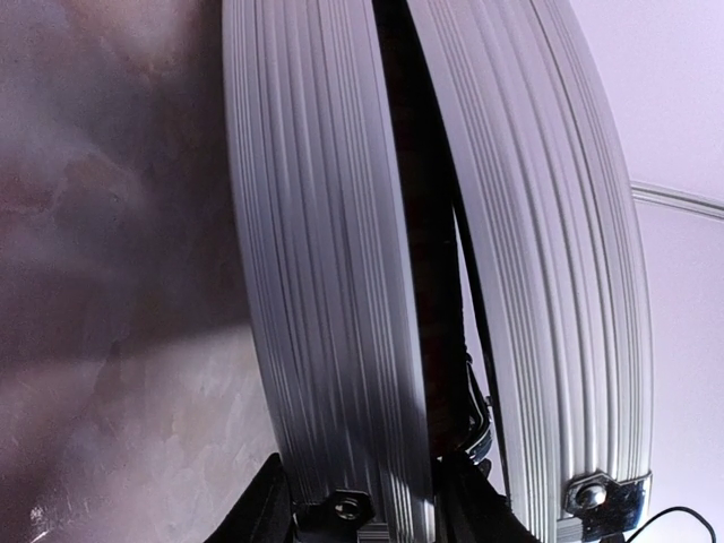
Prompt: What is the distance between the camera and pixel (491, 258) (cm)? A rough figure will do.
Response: 7 cm

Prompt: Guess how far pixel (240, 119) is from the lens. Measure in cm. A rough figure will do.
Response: 7 cm

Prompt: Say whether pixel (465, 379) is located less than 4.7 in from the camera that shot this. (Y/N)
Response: Y

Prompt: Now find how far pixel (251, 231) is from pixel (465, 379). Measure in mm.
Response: 56 mm

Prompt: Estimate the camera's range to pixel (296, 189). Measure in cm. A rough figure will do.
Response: 7 cm

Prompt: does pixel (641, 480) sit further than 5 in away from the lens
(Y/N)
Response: N

